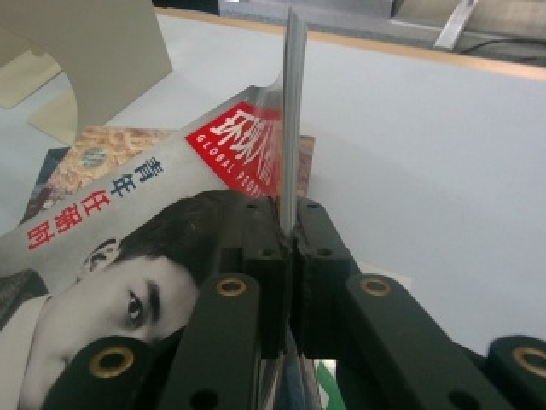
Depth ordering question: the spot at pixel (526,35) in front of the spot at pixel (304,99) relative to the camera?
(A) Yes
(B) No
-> B
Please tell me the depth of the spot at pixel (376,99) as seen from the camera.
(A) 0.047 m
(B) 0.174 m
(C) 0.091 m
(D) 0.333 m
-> D
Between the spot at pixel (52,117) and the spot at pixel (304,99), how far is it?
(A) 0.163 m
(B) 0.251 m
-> B
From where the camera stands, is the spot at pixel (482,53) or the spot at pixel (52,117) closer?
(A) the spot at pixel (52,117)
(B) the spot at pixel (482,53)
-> A
